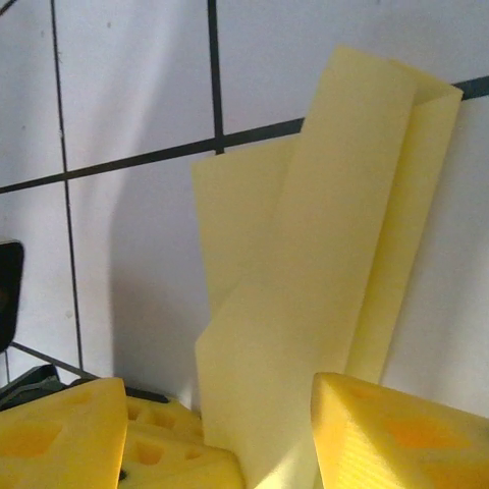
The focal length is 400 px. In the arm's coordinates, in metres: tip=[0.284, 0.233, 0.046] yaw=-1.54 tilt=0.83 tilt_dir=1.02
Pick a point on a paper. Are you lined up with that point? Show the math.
Paper: at (320, 285)
Going straight down, the gripper lands at: (278, 368)
Error right in the picture ≈ 0.012 m
Error up in the picture ≈ 0.024 m
Picture right, in the arm's axes = (cos(yaw), sin(yaw)) = (cos(-1.54), sin(-1.54)) = (0.031, -1.000)
Picture up, in the arm's axes = (-sin(yaw), cos(yaw)) = (1.000, 0.031)
Move = error right × picture right + error up × picture up = 0.012 × (0.031, -1.000) + 0.024 × (1.000, 0.031) = (0.024, -0.011) m
Target = tip + move = (0.284, 0.233) + (0.024, -0.011) = (0.308, 0.222) m
Distance to move = √(0.024² + (-0.011)²) = 0.026 m
Lined up (within 0.02 m)? 0.026 ≥ 0.02, so no
